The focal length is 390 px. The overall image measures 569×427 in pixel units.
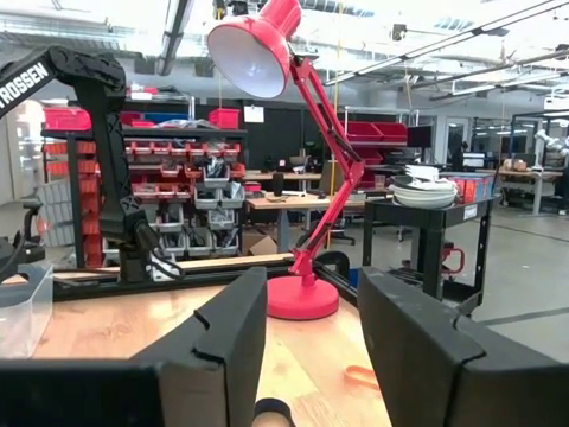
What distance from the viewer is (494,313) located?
2.617 meters

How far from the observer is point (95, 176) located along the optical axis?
242.4 centimetres

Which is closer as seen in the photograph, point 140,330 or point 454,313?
point 454,313

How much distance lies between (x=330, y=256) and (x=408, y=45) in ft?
17.536

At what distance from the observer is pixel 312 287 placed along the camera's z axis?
2.224 feet

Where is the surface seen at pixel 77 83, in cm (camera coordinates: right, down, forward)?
(-33.5, -21.0, 60.9)

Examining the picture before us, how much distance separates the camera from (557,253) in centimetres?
415.0

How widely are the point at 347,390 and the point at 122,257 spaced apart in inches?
18.77

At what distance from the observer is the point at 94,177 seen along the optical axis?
2427mm

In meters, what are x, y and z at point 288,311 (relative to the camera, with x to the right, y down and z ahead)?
(0.006, 0.154, 0.605)

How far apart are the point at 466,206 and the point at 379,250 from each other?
1719mm

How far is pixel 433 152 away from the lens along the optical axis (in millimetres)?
5123

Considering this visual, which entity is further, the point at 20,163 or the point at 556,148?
the point at 556,148

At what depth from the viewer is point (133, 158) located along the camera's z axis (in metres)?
2.211

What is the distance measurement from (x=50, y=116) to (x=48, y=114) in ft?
0.061

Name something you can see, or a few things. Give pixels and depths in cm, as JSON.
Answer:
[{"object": "red lamp", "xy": [304, 299], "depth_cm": 63.0}]

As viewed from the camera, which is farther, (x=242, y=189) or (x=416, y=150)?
(x=416, y=150)

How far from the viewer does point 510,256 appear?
3.978 meters
